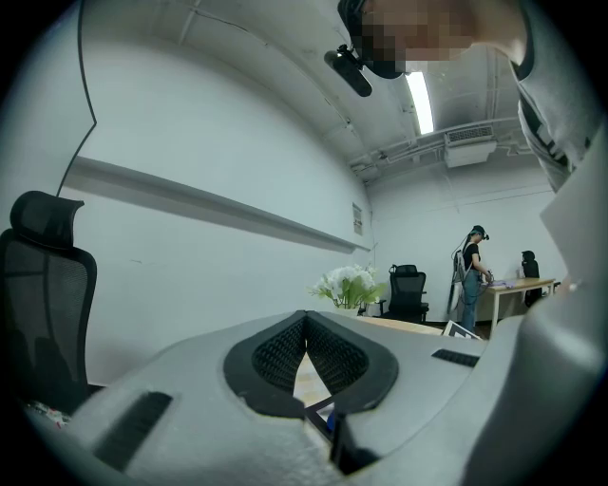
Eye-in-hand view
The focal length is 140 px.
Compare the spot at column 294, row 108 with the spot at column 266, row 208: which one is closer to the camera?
The spot at column 266, row 208

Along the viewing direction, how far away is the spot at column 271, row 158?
4.0ft

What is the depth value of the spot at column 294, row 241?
5.0ft

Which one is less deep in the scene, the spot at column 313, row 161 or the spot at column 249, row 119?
The spot at column 249, row 119

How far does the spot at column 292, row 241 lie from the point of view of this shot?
4.9ft

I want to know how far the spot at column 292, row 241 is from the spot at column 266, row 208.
1.6ft

